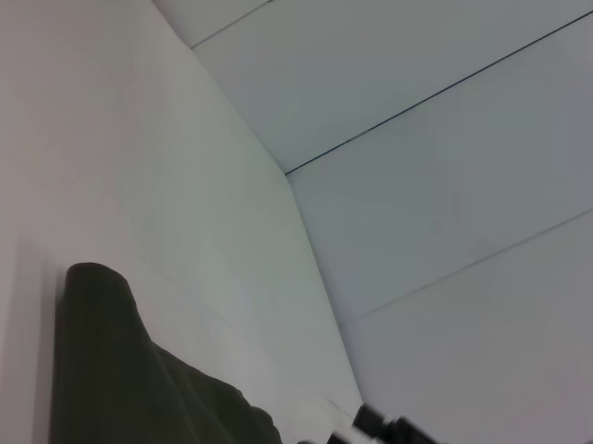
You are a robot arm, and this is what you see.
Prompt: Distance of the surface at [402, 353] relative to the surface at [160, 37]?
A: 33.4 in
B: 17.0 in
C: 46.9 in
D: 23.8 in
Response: D

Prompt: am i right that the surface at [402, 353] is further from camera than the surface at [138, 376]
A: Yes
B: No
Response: A

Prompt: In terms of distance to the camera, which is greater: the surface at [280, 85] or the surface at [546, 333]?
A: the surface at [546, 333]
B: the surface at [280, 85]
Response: B

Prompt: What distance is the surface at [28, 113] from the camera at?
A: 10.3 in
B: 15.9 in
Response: B

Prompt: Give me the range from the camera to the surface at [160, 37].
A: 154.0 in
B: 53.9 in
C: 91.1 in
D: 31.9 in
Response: D

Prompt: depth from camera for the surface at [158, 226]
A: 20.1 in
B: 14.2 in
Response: A

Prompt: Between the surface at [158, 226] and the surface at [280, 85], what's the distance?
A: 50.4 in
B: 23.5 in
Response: B

